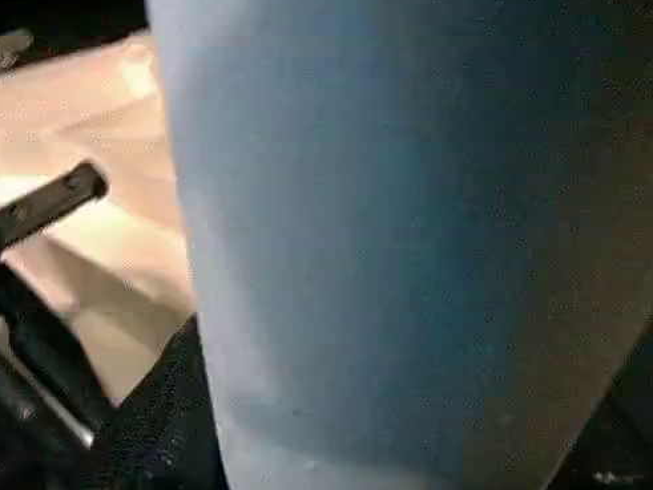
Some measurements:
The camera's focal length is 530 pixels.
- Depth estimate for point (329,466), please.
- ~5.7 centimetres
- Depth estimate for the leg at (419,217), please.
- ~4.0 centimetres
- Depth estimate for point (350,12), please.
- ~3.5 centimetres
- Depth estimate for point (556,194), please.
- ~3.9 centimetres
